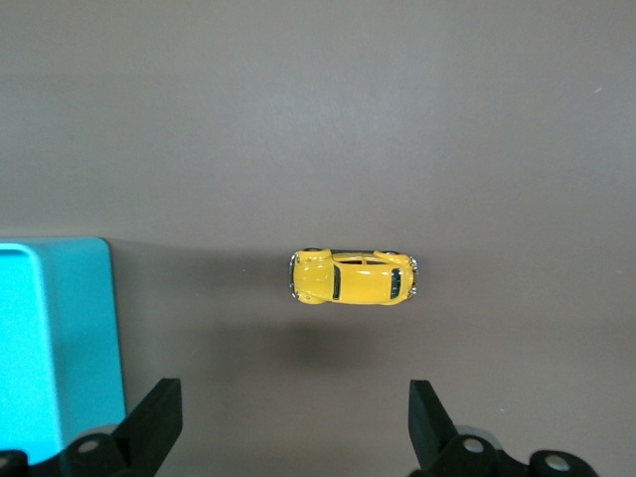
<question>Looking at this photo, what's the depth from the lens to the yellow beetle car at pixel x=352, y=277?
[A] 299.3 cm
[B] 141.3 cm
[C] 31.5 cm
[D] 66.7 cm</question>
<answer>[C] 31.5 cm</answer>
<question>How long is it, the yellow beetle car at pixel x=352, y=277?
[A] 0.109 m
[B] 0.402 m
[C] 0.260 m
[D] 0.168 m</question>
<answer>[A] 0.109 m</answer>
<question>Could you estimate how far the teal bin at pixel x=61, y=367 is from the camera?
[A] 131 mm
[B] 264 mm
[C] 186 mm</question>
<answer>[B] 264 mm</answer>
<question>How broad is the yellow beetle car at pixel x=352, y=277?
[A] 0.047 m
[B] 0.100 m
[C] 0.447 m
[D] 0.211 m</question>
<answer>[A] 0.047 m</answer>
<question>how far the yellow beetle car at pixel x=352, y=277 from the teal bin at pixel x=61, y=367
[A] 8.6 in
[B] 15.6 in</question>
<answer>[A] 8.6 in</answer>
